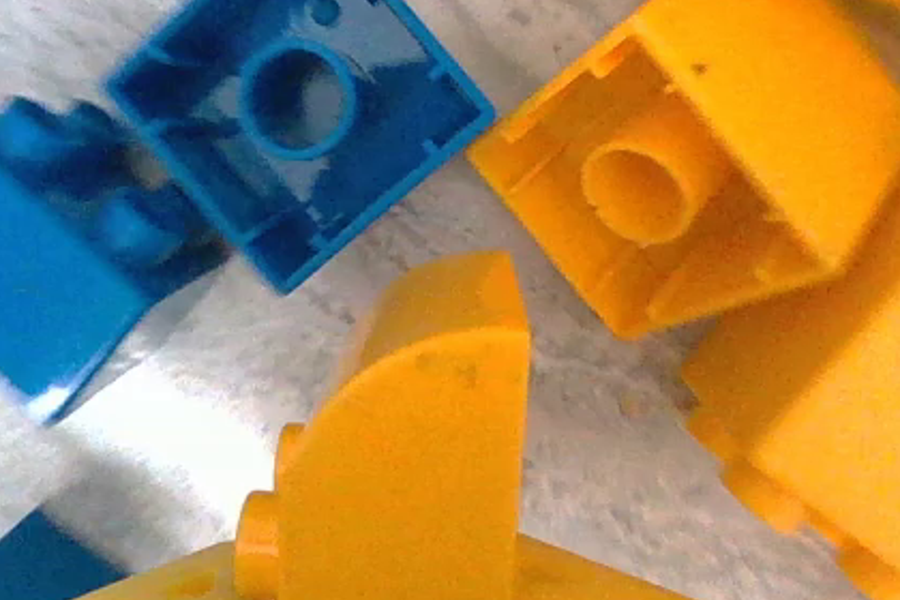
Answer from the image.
Moving the yellow lego near 706,168 away from the photo's centre by pulling: which side is the puller on, right or left?
1. right
2. left
1
Which direction, right or left, in the image should the blue brick near 16,226 be carried to place it onto the yellow lego near 706,168?
1. right
2. left
1
